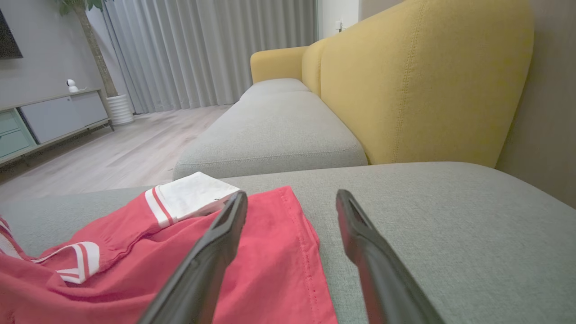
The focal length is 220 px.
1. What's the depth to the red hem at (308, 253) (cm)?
19.8 cm
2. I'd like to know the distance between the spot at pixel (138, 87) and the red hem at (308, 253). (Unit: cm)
433.1 cm
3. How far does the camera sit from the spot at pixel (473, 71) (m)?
0.444 m
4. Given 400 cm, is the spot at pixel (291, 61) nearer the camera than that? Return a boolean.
true
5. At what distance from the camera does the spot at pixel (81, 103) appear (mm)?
2210 mm
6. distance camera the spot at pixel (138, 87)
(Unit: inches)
136.2 in
